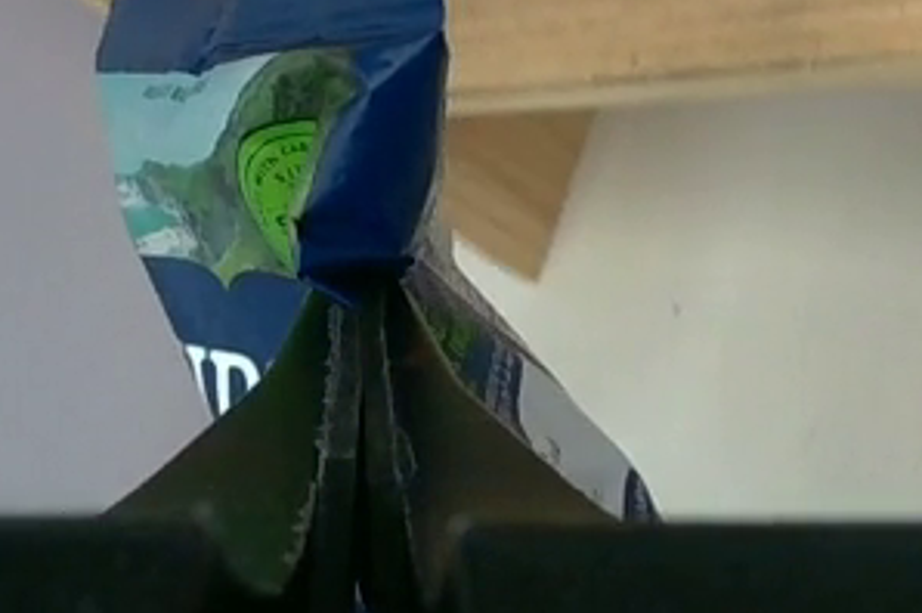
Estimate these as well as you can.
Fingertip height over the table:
407 mm
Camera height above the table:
494 mm
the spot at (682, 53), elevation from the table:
215 mm
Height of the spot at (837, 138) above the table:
0 mm
